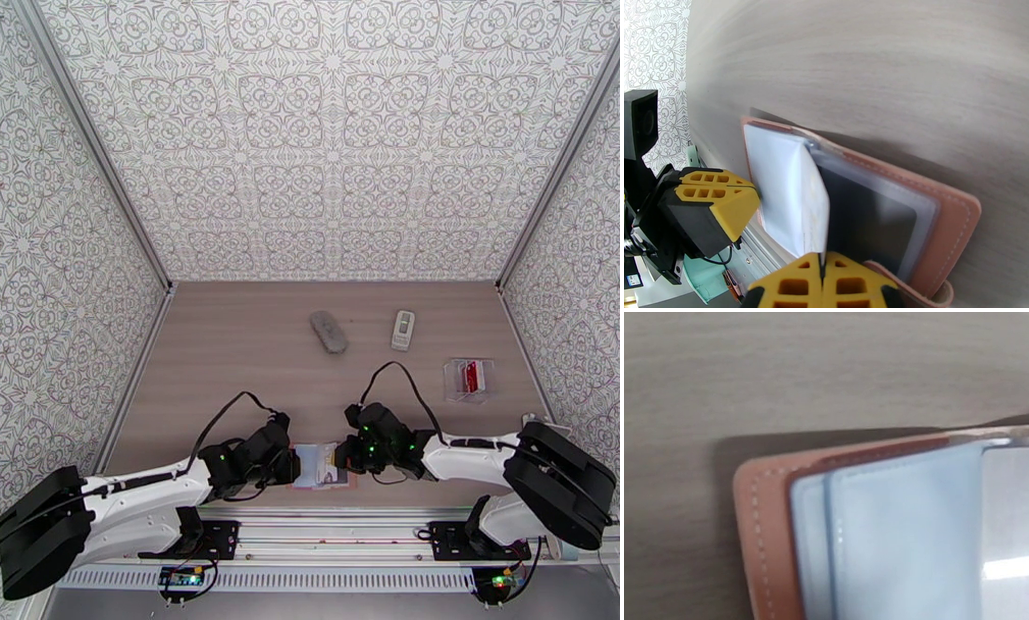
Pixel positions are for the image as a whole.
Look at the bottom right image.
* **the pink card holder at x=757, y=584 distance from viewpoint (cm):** 8.2
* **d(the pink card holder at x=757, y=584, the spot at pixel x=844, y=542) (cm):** 2.1
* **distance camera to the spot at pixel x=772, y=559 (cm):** 8.2
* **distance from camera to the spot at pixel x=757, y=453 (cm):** 8.6
